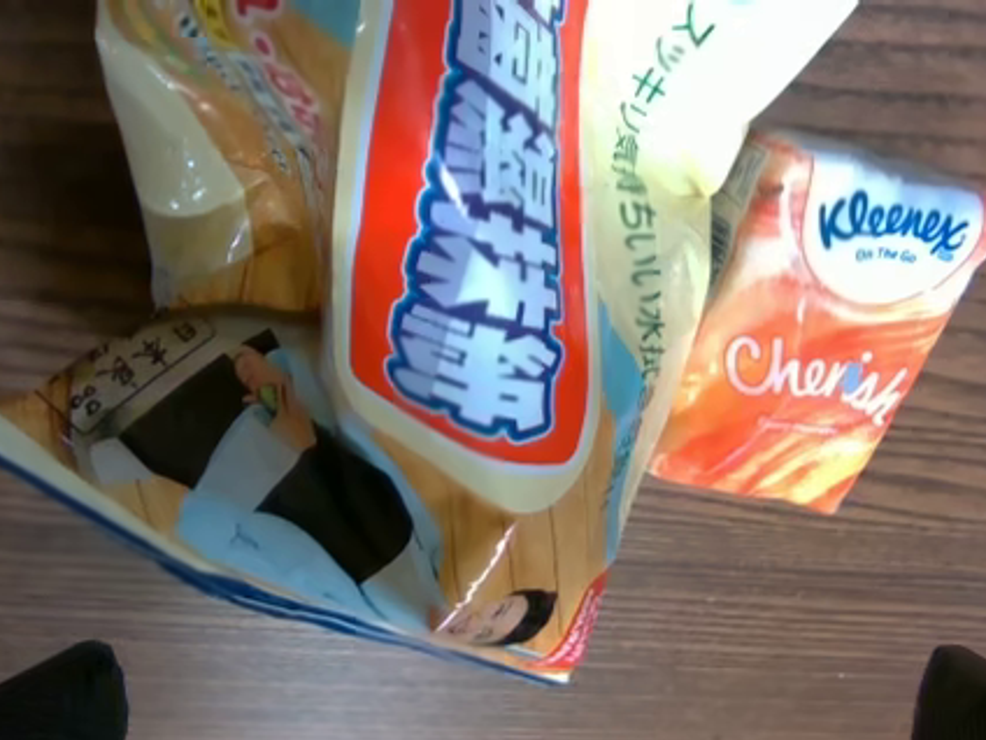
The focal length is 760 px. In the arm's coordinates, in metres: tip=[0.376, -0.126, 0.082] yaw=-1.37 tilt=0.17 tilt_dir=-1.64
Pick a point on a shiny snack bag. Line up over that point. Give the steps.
Shiny snack bag: at (361, 433)
Where the gripper would land: (472, 547)
Error right in the image: about -0.017 m
Error up in the image: about 0.014 m
Image right, in the arm's axes = (cos(yaw), sin(yaw)) = (cos(-1.37), sin(-1.37)) = (0.199, -0.980)
Image up, in the arm's axes = (-sin(yaw), cos(yaw)) = (0.980, 0.199)
Move = error right * image right + error up * image up = -0.017 * (0.199, -0.980) + 0.014 * (0.980, 0.199) = (0.010, 0.019) m
Target = tip + move = (0.376, -0.126) + (0.010, 0.019) = (0.386, -0.107) m
Length of the move = sqrt(0.010^2 + 0.019^2) = 0.021 m
Lined up before moving (within 0.02 m)? 0.021 >= 0.02, so no
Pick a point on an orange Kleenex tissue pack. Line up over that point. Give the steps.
Orange Kleenex tissue pack: at (854, 236)
Where the gripper would land: (472, 547)
Error right in the image: about 0.075 m
Error up in the image: about 0.040 m
Image right, in the arm's axes = (cos(yaw), sin(yaw)) = (cos(-1.37), sin(-1.37)) = (0.199, -0.980)
Image up, in the arm's axes = (-sin(yaw), cos(yaw)) = (0.980, 0.199)
Move = error right * image right + error up * image up = 0.075 * (0.199, -0.980) + 0.040 * (0.980, 0.199) = (0.054, -0.066) m
Target = tip + move = (0.376, -0.126) + (0.054, -0.066) = (0.430, -0.192) m
Length of the move = sqrt(0.054^2 + (-0.066)^2) = 0.085 m
Lined up before moving (within 0.02 m)? 0.085 >= 0.02, so no
